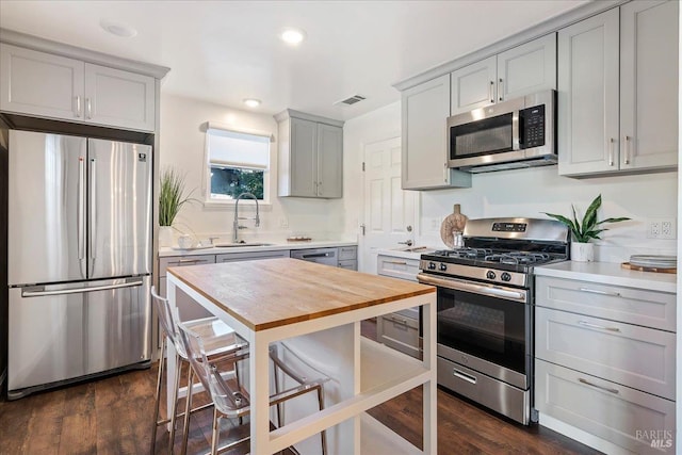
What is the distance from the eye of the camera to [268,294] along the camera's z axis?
134 cm

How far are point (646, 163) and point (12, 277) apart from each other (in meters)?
3.94

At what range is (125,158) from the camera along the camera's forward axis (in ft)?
8.78

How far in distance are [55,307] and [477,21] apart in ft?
11.3

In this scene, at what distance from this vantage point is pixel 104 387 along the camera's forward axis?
250cm

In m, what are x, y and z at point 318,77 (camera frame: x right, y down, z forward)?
(-0.21, -1.35, 3.13)

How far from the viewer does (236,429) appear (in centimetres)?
196

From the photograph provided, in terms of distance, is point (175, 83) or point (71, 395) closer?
point (71, 395)

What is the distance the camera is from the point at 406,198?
3.74 m

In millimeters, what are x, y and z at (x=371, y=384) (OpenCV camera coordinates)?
(116, 600, 1329)

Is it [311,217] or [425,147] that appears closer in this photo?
[425,147]

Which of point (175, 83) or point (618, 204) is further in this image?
point (175, 83)

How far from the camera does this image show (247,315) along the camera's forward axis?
105 cm

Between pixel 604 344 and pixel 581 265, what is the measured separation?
50cm

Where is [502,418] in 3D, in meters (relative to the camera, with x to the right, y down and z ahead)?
(0.98, 1.15, 2.10)

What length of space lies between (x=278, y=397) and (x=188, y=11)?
2.25m

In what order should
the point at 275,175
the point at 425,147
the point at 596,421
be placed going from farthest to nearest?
the point at 275,175, the point at 425,147, the point at 596,421

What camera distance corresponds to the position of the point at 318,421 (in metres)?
1.10

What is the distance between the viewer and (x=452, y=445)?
183 centimetres

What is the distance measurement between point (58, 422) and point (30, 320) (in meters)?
0.75

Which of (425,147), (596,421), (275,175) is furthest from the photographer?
(275,175)

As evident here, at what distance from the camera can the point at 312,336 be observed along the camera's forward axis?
5.14 ft

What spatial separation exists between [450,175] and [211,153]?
103 inches
